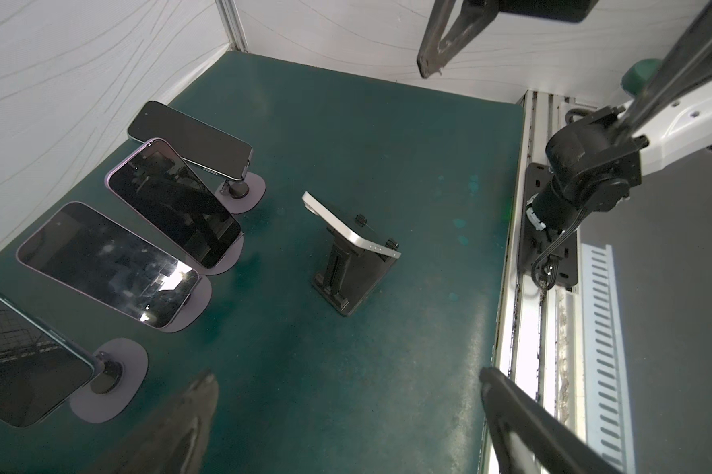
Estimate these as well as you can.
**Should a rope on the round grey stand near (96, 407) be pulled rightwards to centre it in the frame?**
Yes.

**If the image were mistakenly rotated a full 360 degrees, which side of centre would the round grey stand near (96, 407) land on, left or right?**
Left.

